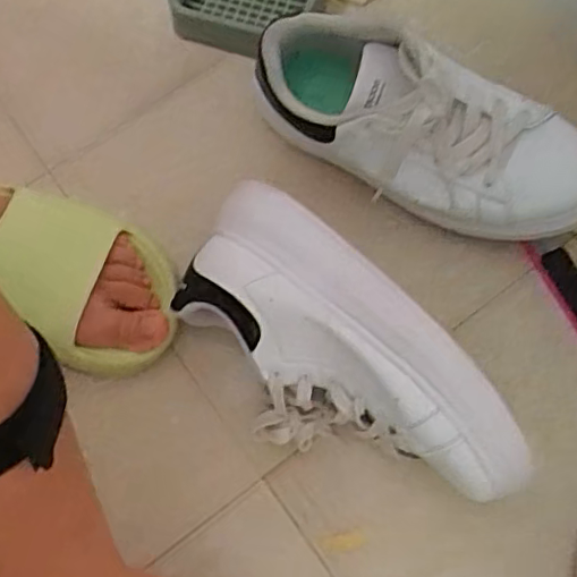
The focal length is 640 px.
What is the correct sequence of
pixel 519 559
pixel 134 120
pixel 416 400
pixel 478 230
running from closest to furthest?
pixel 416 400
pixel 519 559
pixel 478 230
pixel 134 120

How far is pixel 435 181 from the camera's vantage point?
1.468 ft

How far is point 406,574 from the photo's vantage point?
0.43 m

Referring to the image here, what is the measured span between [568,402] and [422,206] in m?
0.17

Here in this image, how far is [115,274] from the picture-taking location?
45.6 cm

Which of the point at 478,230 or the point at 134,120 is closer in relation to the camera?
the point at 478,230

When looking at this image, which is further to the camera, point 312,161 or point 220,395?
point 312,161

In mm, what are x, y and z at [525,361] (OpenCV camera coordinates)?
(174, 53, 472)

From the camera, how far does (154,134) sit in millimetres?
547

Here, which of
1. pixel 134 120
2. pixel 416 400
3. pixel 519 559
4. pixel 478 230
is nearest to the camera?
pixel 416 400

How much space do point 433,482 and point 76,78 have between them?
43.6 centimetres

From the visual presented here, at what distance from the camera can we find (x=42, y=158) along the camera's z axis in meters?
0.54

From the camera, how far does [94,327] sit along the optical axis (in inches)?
17.58

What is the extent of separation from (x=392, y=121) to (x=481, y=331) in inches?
6.87

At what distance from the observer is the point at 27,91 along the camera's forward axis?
0.55 metres

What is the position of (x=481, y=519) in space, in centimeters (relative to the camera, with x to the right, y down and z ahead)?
(13.2, 15.8, 44.0)

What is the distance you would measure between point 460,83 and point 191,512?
1.143 feet

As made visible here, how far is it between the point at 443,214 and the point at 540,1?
25.3 centimetres

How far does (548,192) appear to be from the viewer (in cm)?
43.8

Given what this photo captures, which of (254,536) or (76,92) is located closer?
(254,536)

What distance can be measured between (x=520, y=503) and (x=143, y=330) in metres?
0.29

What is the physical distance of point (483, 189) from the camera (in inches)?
17.23

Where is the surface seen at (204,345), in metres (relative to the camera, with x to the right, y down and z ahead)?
(-0.061, 0.041, 0.467)
